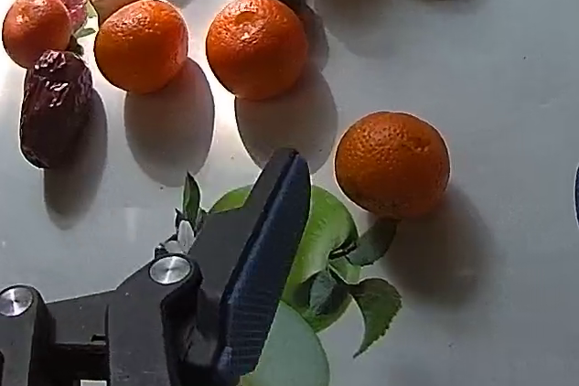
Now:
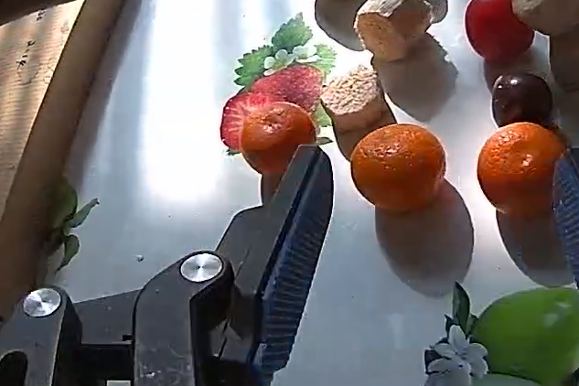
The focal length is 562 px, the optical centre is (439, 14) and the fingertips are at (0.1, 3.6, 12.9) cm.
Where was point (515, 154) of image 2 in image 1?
[237, 25]
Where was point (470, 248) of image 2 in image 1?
[209, 137]
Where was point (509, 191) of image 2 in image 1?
[232, 67]
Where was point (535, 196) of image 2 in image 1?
[257, 73]
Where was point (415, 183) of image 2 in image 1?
[154, 60]
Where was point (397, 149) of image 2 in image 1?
[133, 20]
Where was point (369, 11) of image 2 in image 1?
out of view
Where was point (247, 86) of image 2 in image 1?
out of view
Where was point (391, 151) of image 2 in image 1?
[128, 23]
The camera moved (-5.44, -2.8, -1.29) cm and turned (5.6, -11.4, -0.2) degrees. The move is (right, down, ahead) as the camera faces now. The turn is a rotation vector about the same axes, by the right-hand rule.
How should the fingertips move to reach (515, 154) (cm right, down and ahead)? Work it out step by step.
Match in image 1: (237, 25)
Lens distortion: small
Corrected for the turn = (237, 25) rotated by (-5.6, 11.4, 0.2) degrees = (355, 78)
Parallax in x = 355 - 515 = -160 px
Pixels from centre = 355 - 439 = -84 px
Depth = (focal length × move right - pixels from centre × move ahead) / parallax = (562 × (-5.44) - (-84) × (-1.29)) / (-160) = (-3057.28 - 108.36) / (-160) = -3165.64 / (-160) = 19.8 cm
Right of the camera ≈ 2.7 cm
Down from the camera ≈ 5.1 cm
Offset = (right, down, depth) - fingertips = (2.7, 5.1, 19.8) - (0.1, 3.6, 12.9) = (2.6, 1.5, 6.9) cm
Between the fingers? no
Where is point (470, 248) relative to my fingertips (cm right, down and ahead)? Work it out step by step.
Match in image 1: (209, 137)
Lens distortion: too large to triangulate
Depth by eye ≈ 19.4 cm
Right of the camera ≈ 1.1 cm
Down from the camera ≈ 8.6 cm
Offset = (right, down, depth) - fingertips = (1.1, 8.6, 19.4) - (0.1, 3.6, 12.9) = (1.0, 5.0, 6.5) cm
Between the fingers? no
